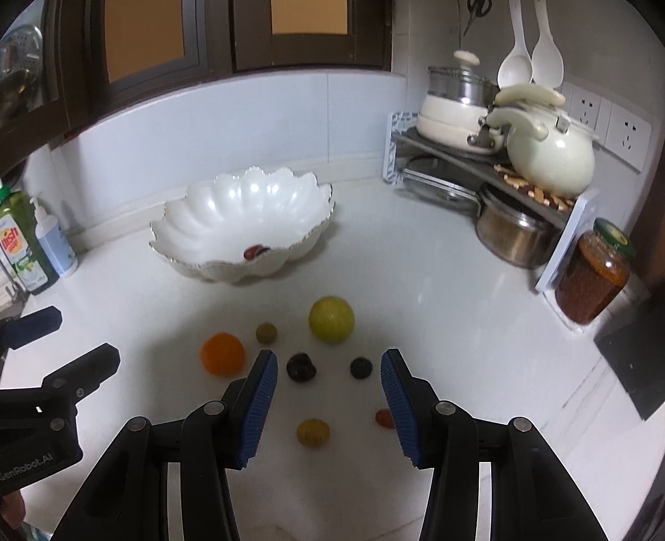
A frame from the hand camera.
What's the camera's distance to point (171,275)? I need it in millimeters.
~365 millimeters.

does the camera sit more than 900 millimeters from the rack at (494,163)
Nope.

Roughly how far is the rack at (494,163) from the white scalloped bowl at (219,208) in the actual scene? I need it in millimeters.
~489 millimeters.

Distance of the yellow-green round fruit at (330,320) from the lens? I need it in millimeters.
~264 millimeters.

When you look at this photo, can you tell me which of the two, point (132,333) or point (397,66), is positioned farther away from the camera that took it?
Point (397,66).

